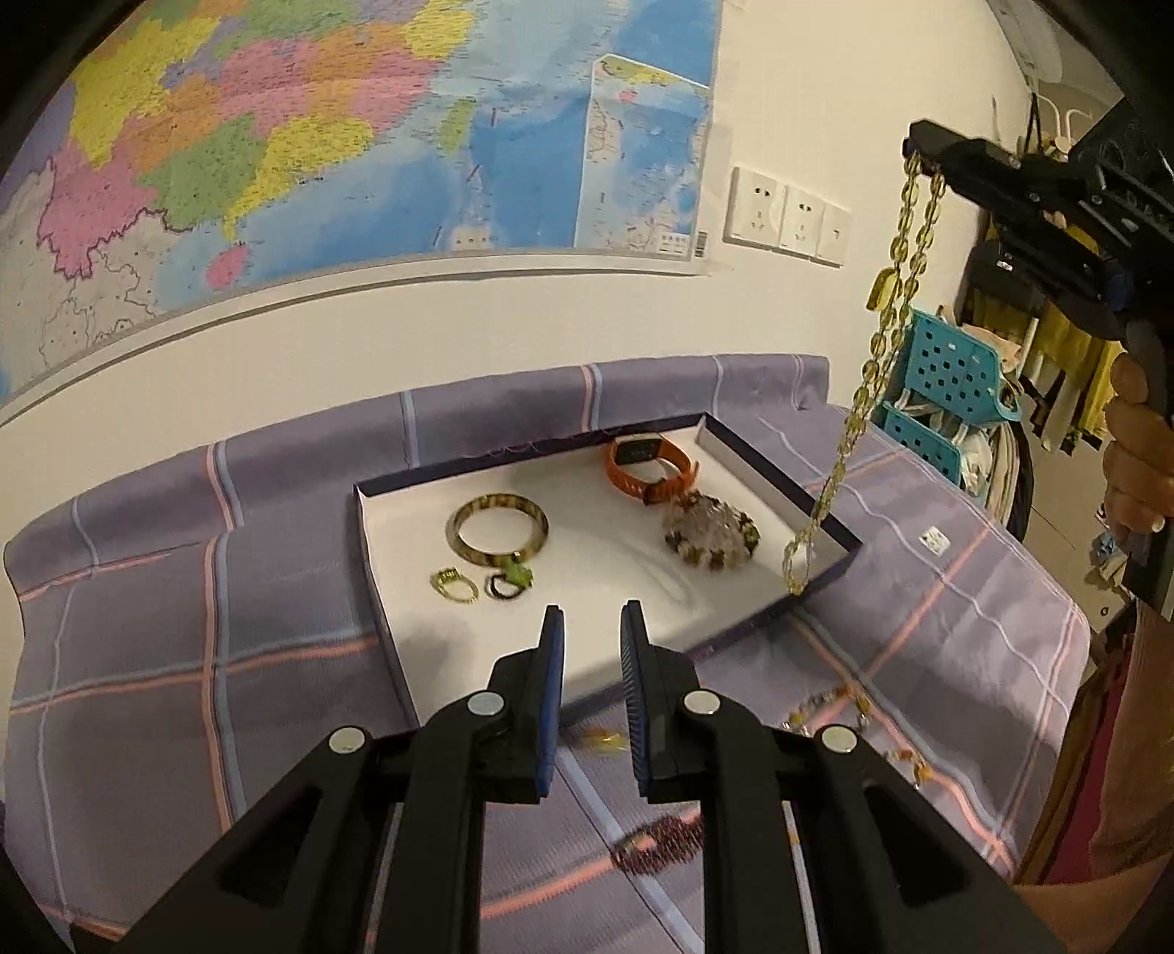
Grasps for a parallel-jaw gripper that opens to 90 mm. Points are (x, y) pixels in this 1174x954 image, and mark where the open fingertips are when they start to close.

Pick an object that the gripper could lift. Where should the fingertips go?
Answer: [[445, 561], [547, 507]]

